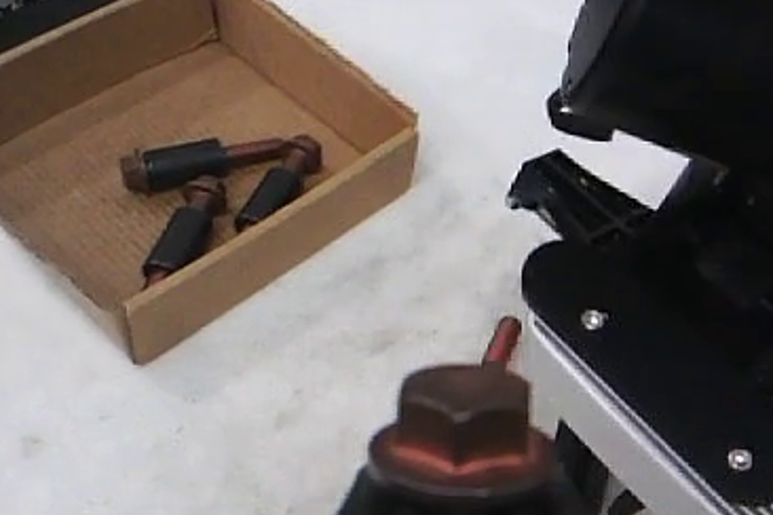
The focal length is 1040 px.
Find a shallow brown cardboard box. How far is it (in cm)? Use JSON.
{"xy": [191, 60], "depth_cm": 53.1}
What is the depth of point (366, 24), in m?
0.565
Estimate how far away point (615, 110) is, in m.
0.229
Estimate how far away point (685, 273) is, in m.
0.258
